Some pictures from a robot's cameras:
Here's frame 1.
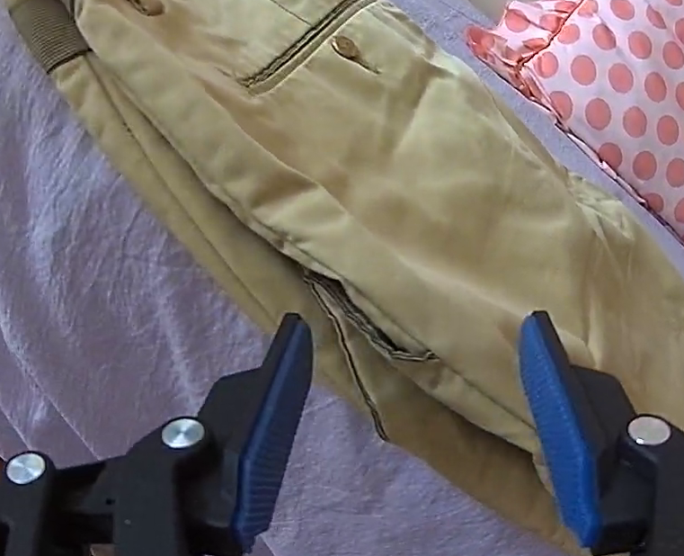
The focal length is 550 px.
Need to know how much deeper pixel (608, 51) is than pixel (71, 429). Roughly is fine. roughly 9 inches
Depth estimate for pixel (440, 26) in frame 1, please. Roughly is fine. roughly 17 inches
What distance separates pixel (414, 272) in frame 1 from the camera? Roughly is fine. roughly 6 inches
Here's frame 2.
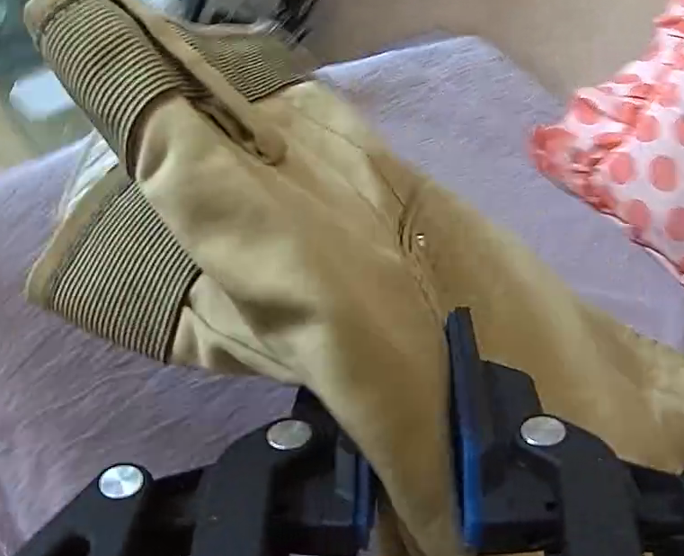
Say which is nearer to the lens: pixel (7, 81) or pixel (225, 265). pixel (225, 265)
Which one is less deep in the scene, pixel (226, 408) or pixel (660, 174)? pixel (226, 408)
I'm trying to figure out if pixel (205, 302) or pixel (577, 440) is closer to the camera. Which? pixel (577, 440)
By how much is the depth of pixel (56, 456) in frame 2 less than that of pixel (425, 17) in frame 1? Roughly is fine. 12 inches
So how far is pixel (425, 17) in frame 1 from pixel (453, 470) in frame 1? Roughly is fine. roughly 16 inches
